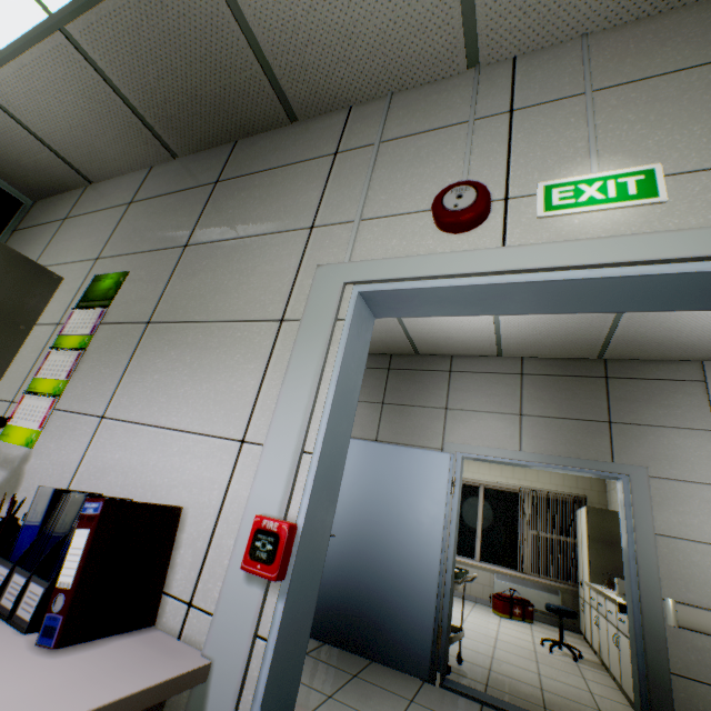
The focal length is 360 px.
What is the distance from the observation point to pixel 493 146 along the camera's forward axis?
1409 mm

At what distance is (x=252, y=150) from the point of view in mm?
2148

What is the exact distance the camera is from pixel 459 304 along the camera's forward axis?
4.26 feet

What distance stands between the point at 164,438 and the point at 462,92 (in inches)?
78.0

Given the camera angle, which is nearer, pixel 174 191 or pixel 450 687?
pixel 174 191

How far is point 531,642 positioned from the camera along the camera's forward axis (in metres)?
5.29

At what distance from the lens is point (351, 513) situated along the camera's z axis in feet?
13.1

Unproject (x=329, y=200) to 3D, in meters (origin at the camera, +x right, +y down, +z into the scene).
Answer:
(-0.12, -0.72, 1.66)

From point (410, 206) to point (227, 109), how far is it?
1.46m

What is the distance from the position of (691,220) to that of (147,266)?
93.2 inches

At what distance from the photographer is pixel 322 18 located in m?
1.61

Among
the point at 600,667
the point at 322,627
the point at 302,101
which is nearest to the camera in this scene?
the point at 302,101

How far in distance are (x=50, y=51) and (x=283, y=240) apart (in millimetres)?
1847

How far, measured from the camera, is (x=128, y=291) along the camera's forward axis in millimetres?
1982

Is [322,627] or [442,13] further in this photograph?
[322,627]

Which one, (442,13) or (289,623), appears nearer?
(289,623)

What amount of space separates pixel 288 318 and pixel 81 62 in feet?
6.82

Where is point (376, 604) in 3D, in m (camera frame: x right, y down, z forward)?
(0.20, 2.48, 3.54)

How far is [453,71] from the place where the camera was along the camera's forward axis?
1698mm

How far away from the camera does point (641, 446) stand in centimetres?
342

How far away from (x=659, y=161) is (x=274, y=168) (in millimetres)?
1689

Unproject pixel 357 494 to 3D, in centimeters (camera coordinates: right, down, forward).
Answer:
(2, 159, 405)

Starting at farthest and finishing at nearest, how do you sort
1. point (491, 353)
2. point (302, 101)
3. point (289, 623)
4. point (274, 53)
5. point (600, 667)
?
point (600, 667) → point (491, 353) → point (302, 101) → point (274, 53) → point (289, 623)
